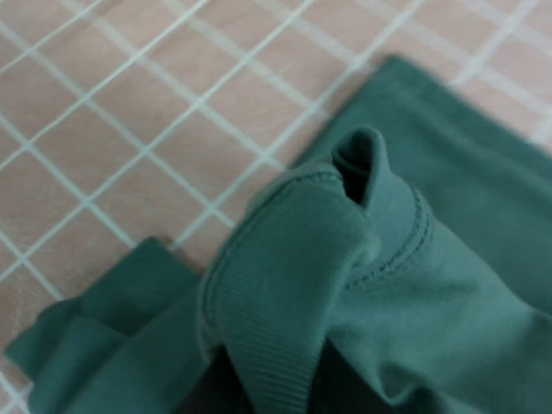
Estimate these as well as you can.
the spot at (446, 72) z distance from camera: 29.6 centimetres
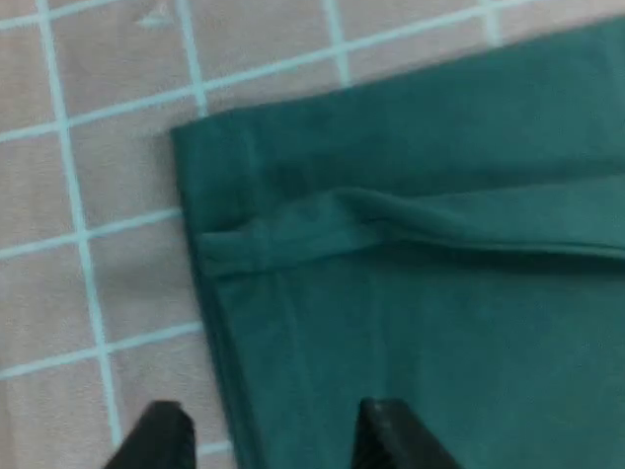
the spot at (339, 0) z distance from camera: 29.3 centimetres
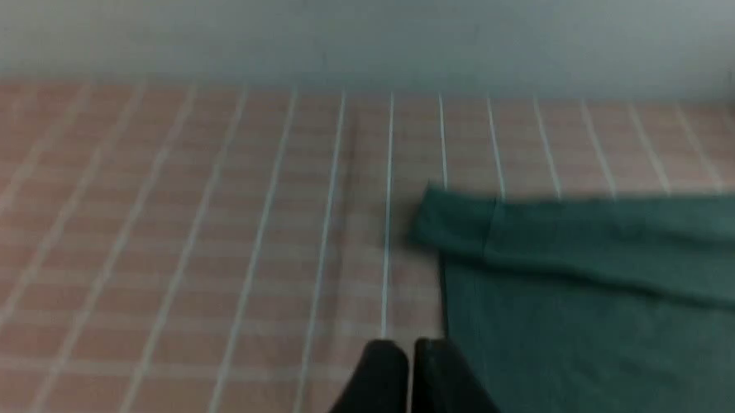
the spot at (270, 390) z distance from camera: 47.6 centimetres
